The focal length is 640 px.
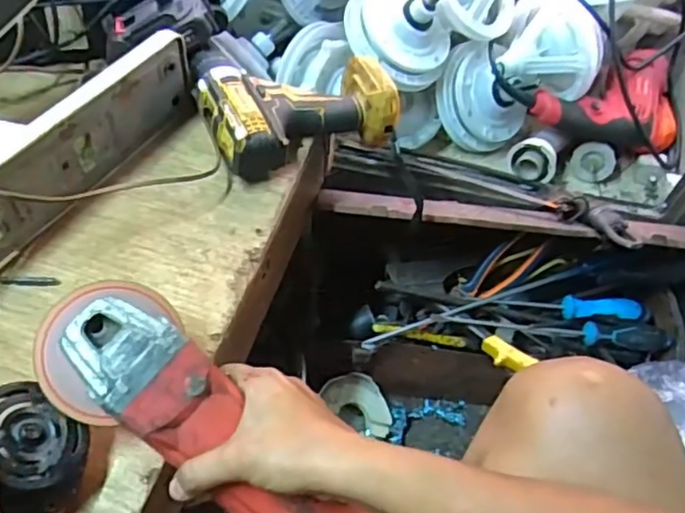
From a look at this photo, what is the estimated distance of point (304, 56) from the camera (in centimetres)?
76.7

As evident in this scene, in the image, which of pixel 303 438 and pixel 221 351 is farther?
pixel 221 351

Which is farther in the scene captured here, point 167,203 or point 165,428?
point 167,203

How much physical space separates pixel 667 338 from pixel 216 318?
0.56m

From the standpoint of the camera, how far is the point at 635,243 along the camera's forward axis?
64.9 cm

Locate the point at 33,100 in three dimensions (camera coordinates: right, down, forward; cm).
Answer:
(-32.1, -16.2, 66.4)

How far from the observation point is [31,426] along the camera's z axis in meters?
0.43

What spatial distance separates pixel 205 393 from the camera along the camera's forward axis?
1.292ft

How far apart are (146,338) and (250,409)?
78 millimetres

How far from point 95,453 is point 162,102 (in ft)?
1.10

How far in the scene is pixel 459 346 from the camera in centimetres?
76.4

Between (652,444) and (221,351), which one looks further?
(221,351)

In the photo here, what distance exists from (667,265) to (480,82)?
332mm

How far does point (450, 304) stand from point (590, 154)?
0.28 meters

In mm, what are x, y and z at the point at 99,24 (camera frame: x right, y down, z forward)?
(-256, -245, 676)

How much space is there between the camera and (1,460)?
0.41 m

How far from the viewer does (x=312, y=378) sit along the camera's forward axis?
0.77 m

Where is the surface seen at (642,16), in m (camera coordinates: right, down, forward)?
(0.407, -0.326, 0.869)

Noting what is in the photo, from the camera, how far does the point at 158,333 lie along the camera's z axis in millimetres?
403

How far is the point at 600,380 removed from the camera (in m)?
0.39

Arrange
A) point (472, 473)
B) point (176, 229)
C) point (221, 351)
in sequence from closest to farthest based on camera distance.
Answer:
point (472, 473) < point (221, 351) < point (176, 229)

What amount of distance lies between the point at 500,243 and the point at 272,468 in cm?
48.2

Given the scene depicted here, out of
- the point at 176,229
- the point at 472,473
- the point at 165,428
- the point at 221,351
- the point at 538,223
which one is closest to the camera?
the point at 472,473
